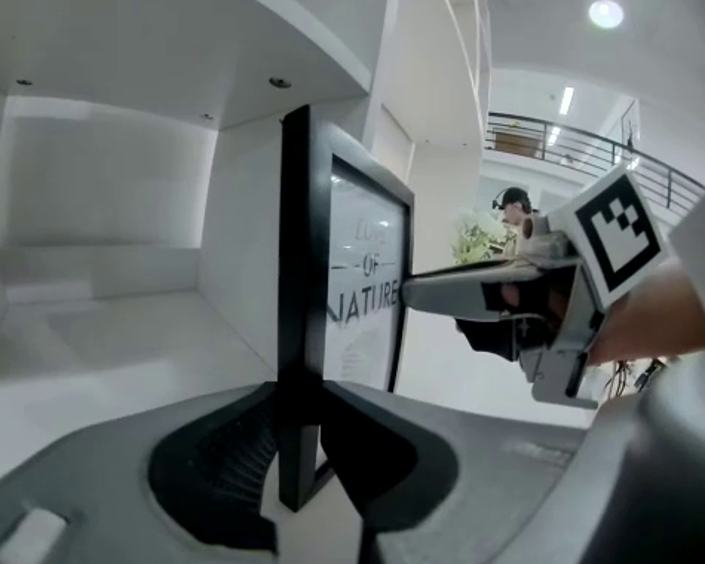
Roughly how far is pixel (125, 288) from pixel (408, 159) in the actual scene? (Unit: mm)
882 millimeters

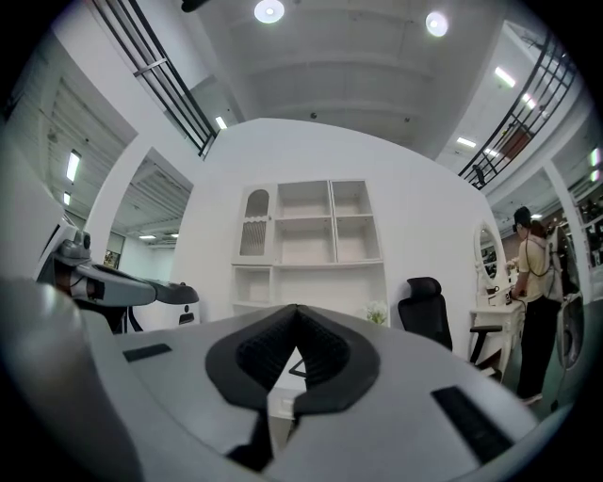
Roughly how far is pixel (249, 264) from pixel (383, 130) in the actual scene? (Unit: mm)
5441 millimeters

